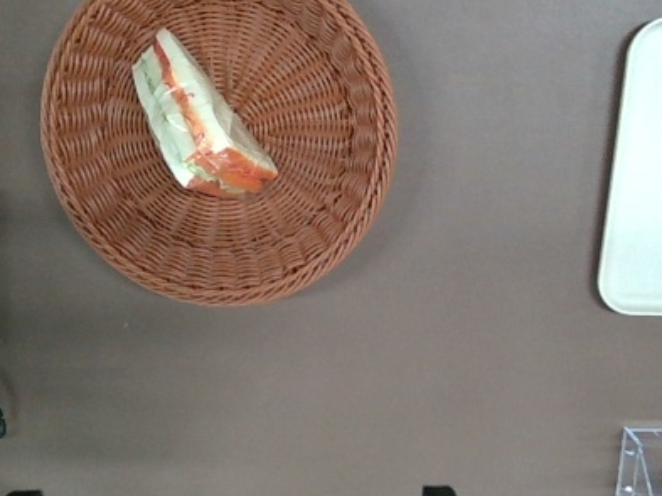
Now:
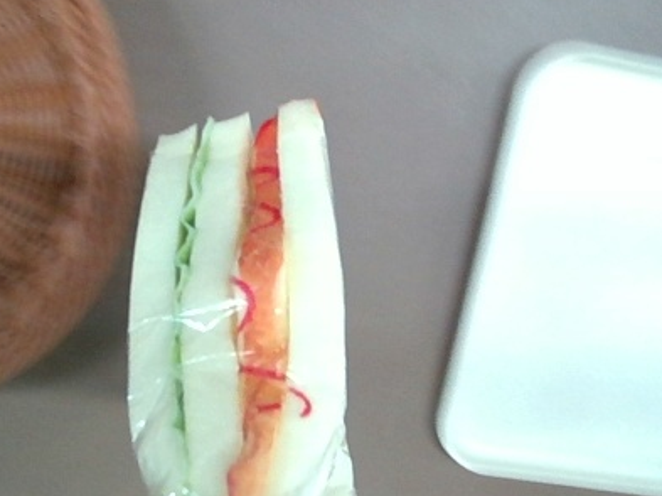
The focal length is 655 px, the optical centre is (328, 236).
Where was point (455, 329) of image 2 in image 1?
[602, 219]
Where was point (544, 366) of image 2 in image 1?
out of view
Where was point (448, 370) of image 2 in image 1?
[600, 247]
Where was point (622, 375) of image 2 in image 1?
out of view
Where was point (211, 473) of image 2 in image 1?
moved
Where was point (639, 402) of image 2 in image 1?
out of view
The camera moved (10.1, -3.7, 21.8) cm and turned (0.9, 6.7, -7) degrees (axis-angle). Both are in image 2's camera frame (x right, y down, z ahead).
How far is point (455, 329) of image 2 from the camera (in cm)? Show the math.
Match in image 1: (602, 219)
Lens distortion: small
Without the rotation = (602, 219) rotated by (-0.9, -6.7, 7) degrees = (515, 257)
Parallax in y = 257 - 329 = -72 px
Pixels from centre = 257 - 236 = 21 px
Depth = (focal length × move down - pixels from centre × move ahead) / parallax = (655 × (-3.7) - 21 × 21.8) / (-72) = (-2423.5 - 457.8) / (-72) = -2881.3 / (-72) = 40.0 cm
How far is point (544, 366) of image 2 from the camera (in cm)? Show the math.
Match in image 1: out of view, so can't triangulate
Estimated depth ≈ 41.0 cm
